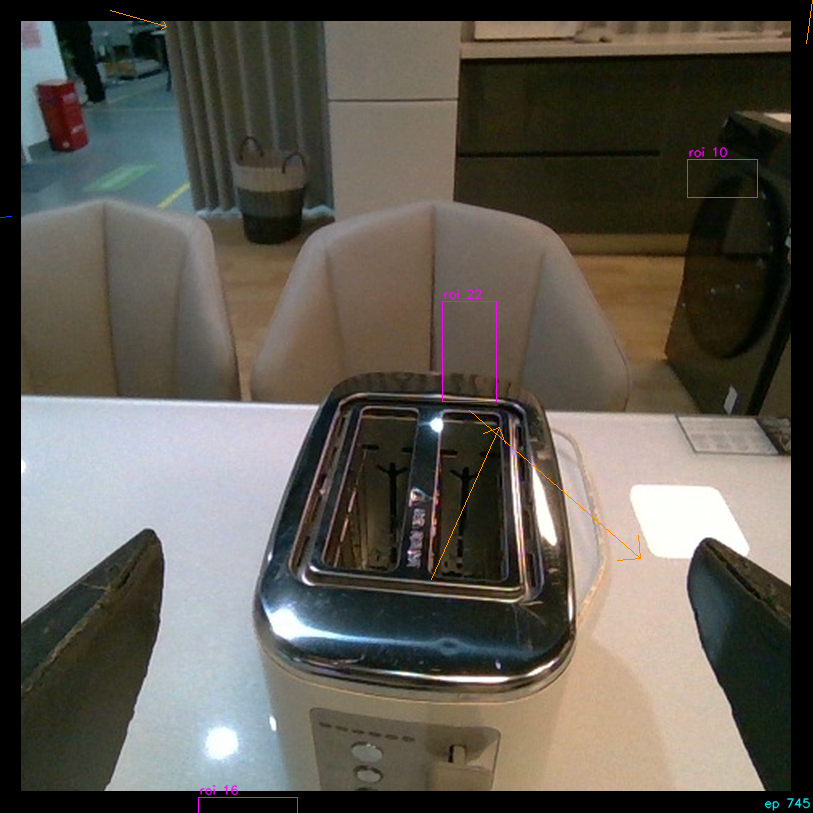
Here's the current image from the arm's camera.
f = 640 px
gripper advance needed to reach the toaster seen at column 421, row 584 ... 14.5 cm
